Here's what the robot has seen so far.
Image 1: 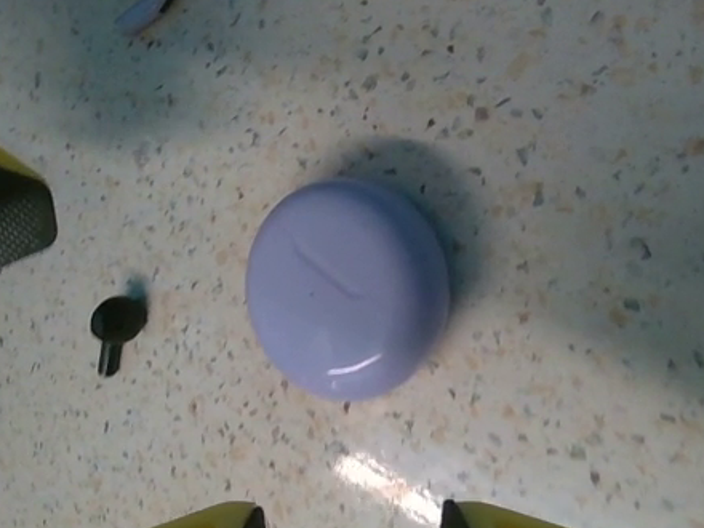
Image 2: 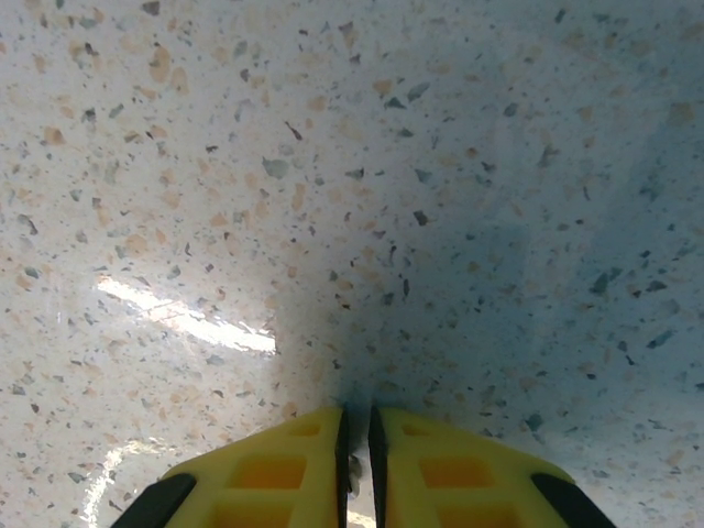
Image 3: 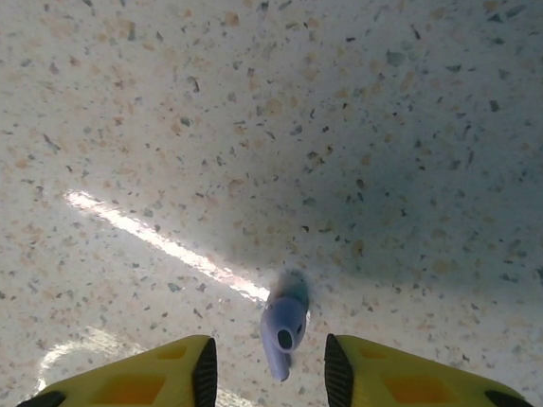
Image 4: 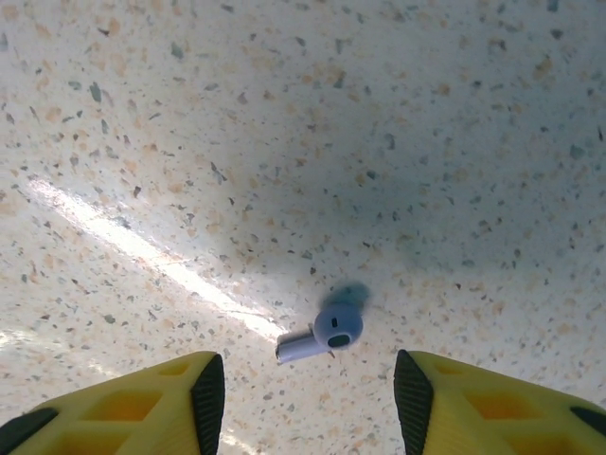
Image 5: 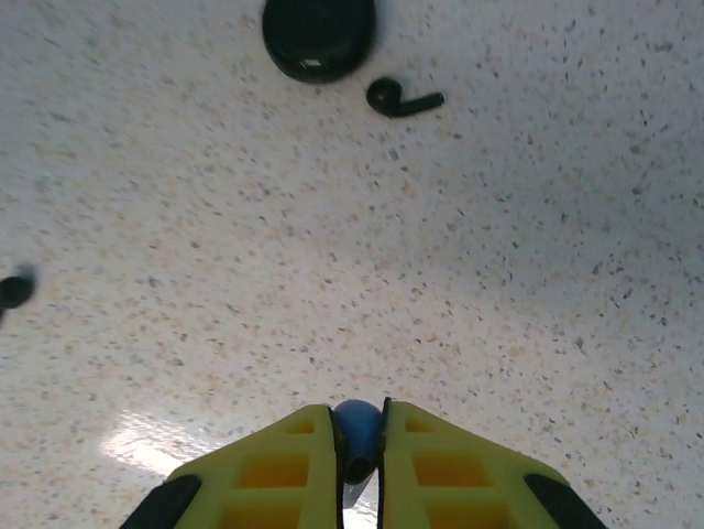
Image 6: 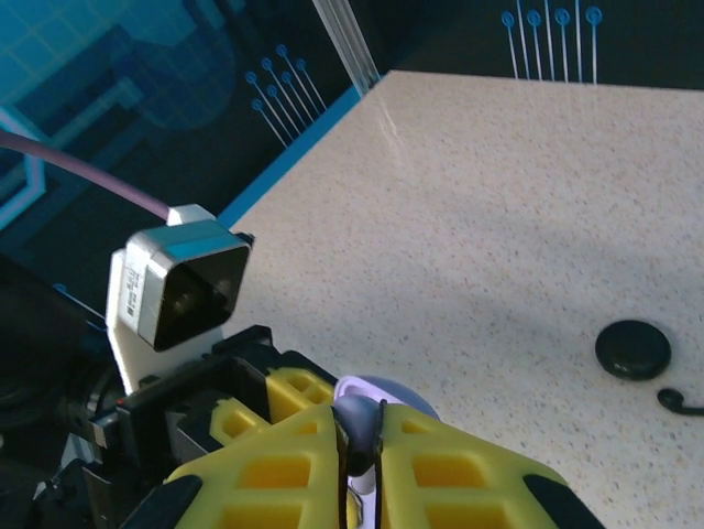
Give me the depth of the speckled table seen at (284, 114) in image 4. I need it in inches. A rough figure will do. Approx. 4 inches.
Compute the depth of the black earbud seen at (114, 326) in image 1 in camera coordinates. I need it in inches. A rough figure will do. Approx. 7 inches.
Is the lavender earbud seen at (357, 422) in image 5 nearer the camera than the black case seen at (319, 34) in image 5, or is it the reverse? The lavender earbud.
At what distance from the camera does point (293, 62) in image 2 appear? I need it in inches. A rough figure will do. Approx. 3 inches.
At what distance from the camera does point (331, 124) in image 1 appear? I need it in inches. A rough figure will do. Approx. 6 inches.
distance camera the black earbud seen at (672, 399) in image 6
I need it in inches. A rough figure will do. Approx. 12 inches.
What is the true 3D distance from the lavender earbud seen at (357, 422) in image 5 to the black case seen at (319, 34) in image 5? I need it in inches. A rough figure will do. Approx. 6 inches.
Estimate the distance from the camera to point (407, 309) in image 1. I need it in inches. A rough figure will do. Approx. 5 inches.
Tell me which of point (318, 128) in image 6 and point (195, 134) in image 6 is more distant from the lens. Point (318, 128) in image 6.
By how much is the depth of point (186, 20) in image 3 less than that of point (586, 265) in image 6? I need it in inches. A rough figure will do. 12 inches.
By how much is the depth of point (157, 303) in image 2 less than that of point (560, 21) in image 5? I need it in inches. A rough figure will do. 4 inches.
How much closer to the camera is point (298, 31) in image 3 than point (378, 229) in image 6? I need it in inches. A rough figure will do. 18 inches.
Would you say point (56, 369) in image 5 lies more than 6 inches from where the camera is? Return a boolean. True
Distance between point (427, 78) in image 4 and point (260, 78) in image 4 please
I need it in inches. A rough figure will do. Approx. 2 inches.
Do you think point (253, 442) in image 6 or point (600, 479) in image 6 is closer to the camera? Point (253, 442) in image 6.
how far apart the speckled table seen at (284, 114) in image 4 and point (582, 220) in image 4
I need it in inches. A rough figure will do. Approx. 4 inches.
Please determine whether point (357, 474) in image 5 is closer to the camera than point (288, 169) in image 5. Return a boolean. True
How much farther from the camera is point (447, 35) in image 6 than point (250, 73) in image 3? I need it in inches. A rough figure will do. 21 inches.
